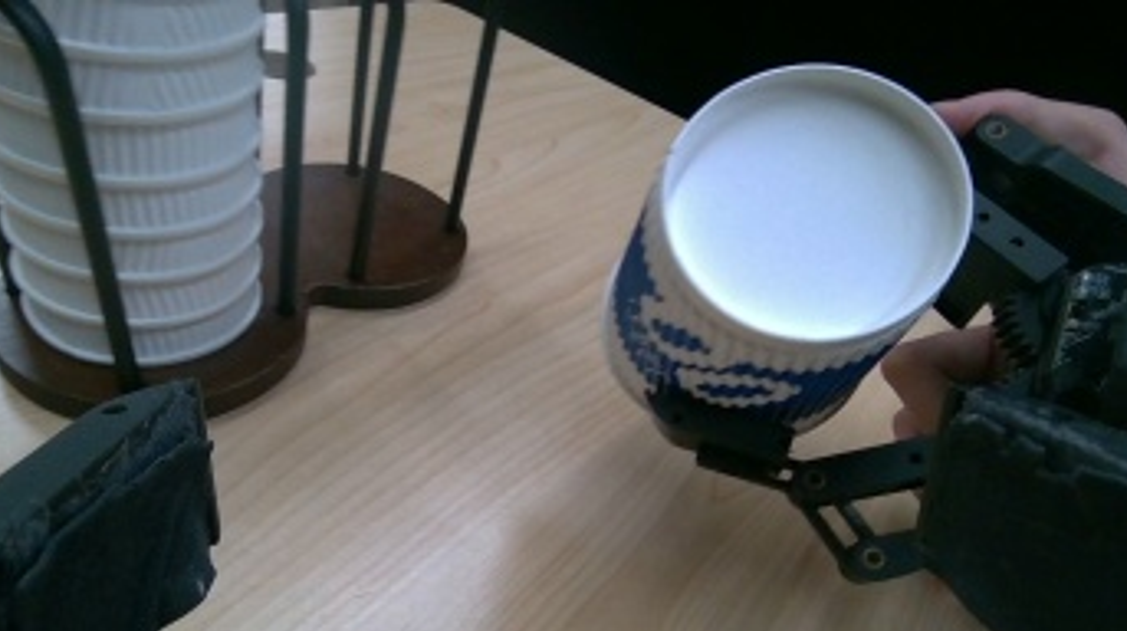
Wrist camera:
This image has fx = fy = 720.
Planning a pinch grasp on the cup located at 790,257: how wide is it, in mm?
59 millimeters or so.

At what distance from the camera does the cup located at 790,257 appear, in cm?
About 14.7 centimeters.

